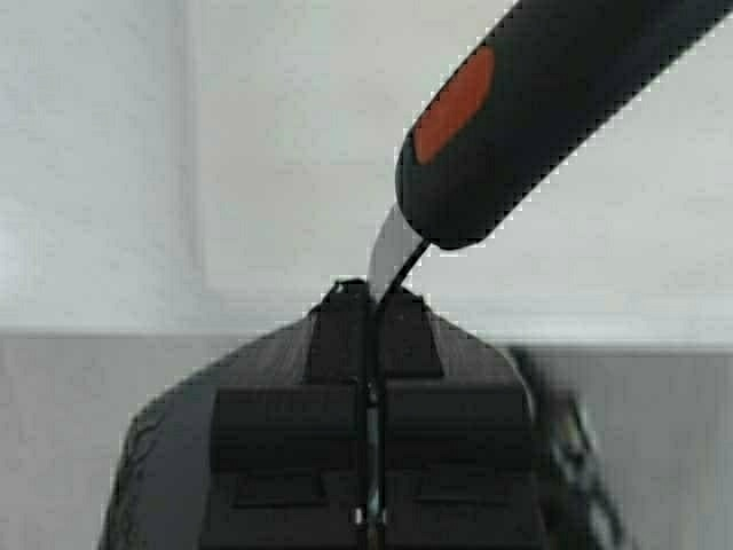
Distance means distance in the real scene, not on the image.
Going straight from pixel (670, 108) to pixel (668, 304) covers 0.101 meters.
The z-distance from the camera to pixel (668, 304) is 0.376 meters.
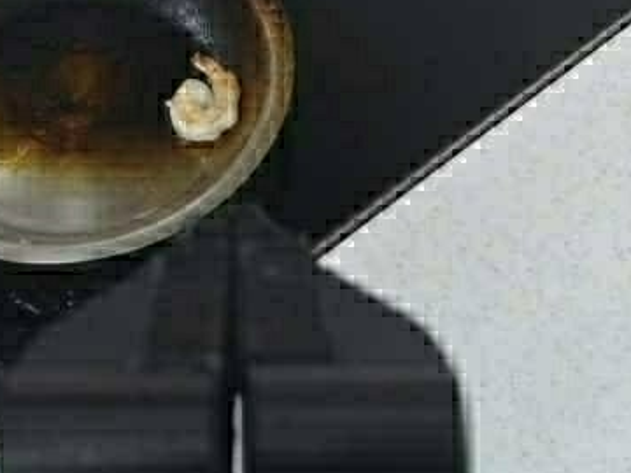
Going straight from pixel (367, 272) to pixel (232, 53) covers 0.123 meters.
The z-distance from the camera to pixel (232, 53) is 0.528 meters.
